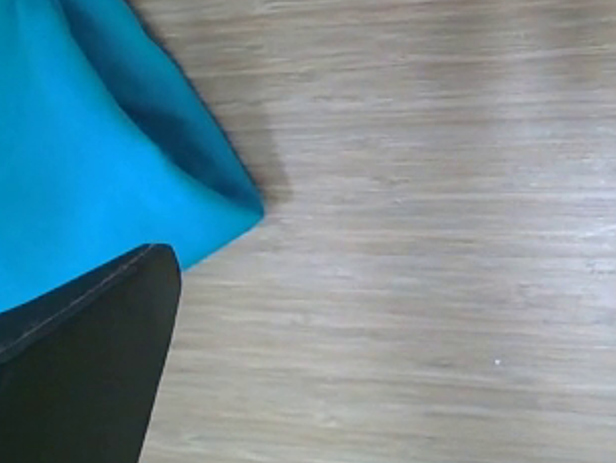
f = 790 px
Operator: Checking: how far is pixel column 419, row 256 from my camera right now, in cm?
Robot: 32.3 cm
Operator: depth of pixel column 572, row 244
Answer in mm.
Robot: 295 mm
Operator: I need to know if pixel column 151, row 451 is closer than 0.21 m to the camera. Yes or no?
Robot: No
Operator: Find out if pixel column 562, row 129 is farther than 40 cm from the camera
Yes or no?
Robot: No
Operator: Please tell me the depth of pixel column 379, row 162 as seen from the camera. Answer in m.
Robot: 0.316 m
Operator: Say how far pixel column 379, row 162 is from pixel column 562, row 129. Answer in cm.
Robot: 7.4 cm
